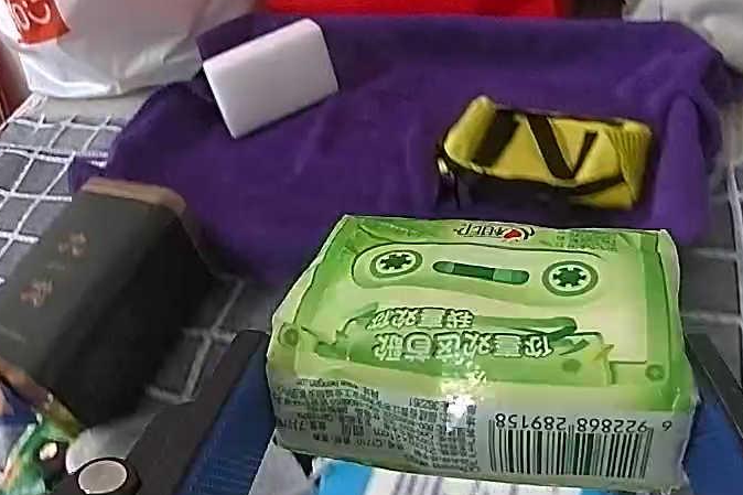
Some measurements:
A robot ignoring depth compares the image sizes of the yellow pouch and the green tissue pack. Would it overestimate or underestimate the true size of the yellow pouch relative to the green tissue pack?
underestimate

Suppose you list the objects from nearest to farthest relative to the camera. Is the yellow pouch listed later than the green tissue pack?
yes

